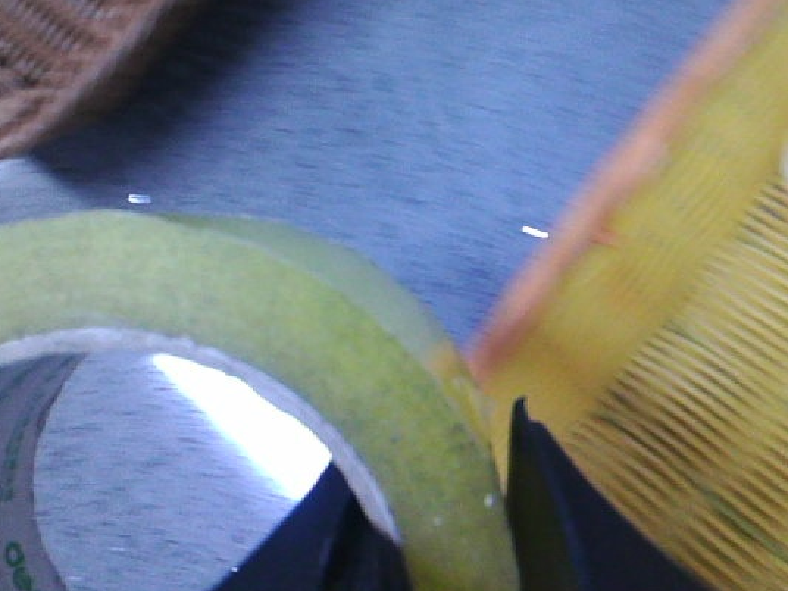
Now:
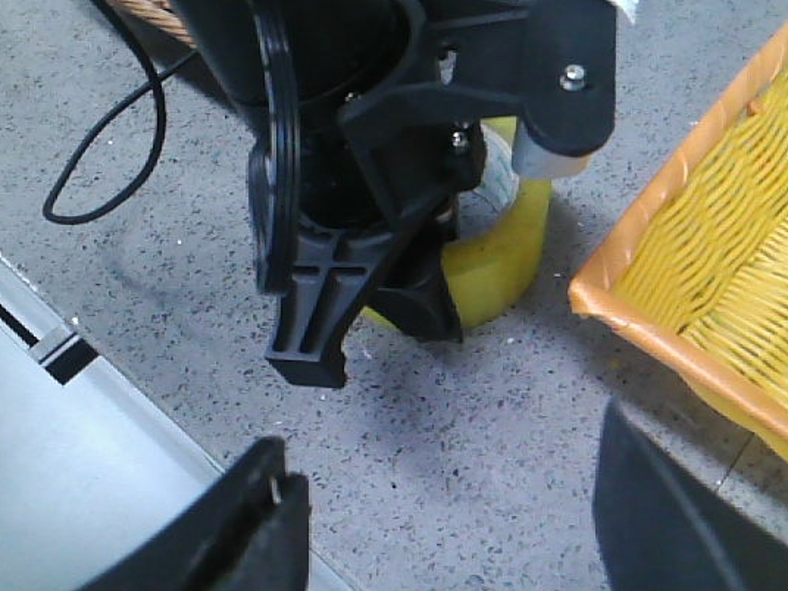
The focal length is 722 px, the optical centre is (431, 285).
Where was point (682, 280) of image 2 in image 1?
hidden
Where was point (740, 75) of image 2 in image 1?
[586, 199]
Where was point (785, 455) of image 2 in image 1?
out of view
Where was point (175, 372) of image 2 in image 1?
out of view
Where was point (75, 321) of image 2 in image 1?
out of view
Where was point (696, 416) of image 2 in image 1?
out of view
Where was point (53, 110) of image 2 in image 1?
out of view
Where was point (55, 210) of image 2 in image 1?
out of view
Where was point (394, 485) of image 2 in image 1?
out of view
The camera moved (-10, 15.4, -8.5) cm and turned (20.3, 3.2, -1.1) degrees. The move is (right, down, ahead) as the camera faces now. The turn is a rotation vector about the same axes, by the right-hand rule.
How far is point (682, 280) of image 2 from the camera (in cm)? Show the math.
Match in image 1: hidden, so can't triangulate
Depth by eye ≈ 30.1 cm
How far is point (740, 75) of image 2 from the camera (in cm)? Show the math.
Match in image 1: (586, 199)
Lens distortion: small
Corrected for the turn = (586, 199) rotated by (-20.3, -3.2, 1.1) degrees = (546, 461)
Disparity in y = 461 - 75 = 386 px
Pixels from centre = 461 - 285 = 176 px
Depth = (focal length · move down - pixels from centre · move ahead) / disparity = (722 · 15.4 - 176 · (-8.5)) / 386 = (11118.8 - (-1496)) / 386 = 12614.8 / 386 = 32.7 cm
